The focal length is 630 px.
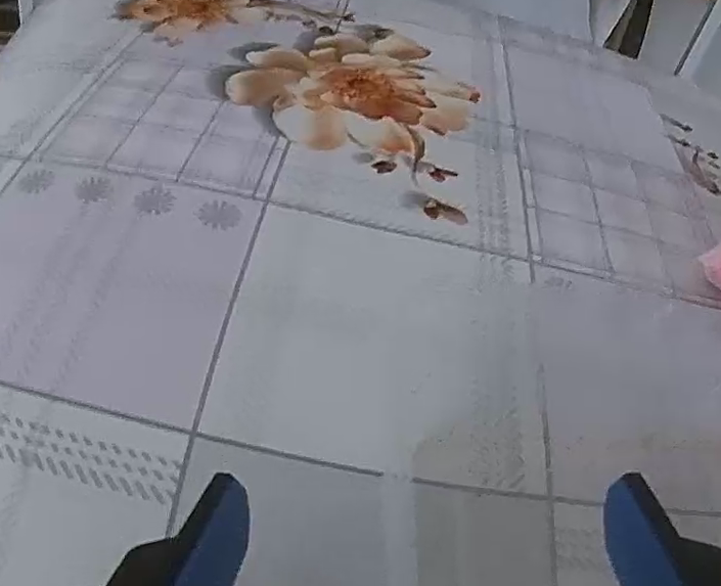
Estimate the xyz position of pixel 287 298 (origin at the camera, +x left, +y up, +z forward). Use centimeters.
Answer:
(2.3, -0.2, 20.1)

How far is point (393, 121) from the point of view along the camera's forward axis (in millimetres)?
284

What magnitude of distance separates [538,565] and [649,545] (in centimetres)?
7.5

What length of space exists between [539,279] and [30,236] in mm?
186

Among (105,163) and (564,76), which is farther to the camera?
(564,76)

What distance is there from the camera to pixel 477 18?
390mm

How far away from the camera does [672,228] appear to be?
270 mm

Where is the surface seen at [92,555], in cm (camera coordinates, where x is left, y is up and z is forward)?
(6.7, -6.2, 13.4)

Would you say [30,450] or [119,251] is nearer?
[30,450]

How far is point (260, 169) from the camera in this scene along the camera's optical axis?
0.243 metres

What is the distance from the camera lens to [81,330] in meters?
0.177

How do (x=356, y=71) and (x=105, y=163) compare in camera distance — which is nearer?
(x=105, y=163)

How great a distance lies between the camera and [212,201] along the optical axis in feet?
0.740

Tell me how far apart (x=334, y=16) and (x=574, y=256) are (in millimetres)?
215

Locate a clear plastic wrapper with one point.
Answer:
[501, 565]

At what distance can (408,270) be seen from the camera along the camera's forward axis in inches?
8.65

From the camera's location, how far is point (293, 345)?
0.189 metres

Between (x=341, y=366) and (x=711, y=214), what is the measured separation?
220mm
